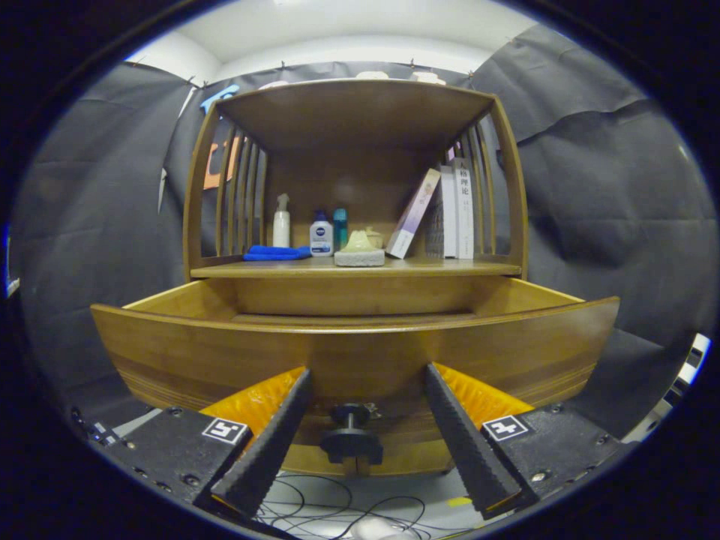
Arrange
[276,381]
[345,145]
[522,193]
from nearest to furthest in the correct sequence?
[276,381] → [522,193] → [345,145]

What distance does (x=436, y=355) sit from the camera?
0.140 metres

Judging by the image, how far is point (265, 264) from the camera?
1.407 ft

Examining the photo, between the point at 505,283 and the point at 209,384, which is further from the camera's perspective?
the point at 505,283

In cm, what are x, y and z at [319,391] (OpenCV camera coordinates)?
(-2.8, 9.4, 14.2)

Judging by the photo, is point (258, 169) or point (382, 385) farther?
point (258, 169)

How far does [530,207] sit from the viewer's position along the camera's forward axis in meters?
0.828

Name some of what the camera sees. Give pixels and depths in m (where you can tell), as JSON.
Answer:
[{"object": "teal bottle", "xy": [340, 226], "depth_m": 0.637}, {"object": "cabinet", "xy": [353, 187], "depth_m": 0.658}, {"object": "white spray bottle", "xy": [282, 223], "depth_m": 0.617}, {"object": "drawer", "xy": [353, 352], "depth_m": 0.139}, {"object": "folded blue cloth", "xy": [276, 253], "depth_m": 0.533}, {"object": "round black knob", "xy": [351, 435]}]

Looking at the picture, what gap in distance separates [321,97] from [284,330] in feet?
1.609

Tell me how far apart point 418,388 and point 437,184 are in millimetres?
519

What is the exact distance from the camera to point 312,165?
2.121 feet

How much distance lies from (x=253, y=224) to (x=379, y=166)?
0.404 metres

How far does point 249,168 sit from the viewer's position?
0.542 meters

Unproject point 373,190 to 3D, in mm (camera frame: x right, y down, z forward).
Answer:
(36, -261, 660)

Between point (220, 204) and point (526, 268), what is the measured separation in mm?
575

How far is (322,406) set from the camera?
5.65 inches

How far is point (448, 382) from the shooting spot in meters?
0.116

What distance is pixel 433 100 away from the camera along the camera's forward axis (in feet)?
1.160
